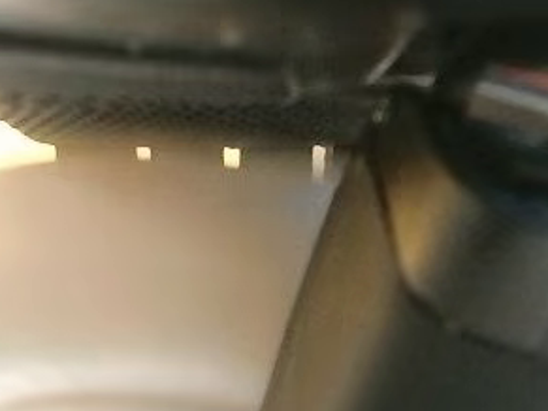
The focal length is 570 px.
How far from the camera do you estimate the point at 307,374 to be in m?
0.064

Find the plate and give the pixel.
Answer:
[89,355]

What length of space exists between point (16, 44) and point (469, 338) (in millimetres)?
51

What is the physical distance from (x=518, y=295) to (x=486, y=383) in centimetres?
1.0

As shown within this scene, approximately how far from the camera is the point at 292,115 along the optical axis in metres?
0.073

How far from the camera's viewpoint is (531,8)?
2.16 inches

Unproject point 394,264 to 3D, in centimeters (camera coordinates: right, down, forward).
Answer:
(1.1, 0.6, 5.5)

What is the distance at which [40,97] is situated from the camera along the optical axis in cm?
6.7

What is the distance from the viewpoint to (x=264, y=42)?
0.058 m

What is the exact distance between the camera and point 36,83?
0.210ft

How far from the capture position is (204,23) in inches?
2.18

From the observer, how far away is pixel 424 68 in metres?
0.060

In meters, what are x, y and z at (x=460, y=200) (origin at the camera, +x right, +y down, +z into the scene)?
(0.016, 0.000, 0.052)

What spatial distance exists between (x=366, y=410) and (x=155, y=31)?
0.042 meters
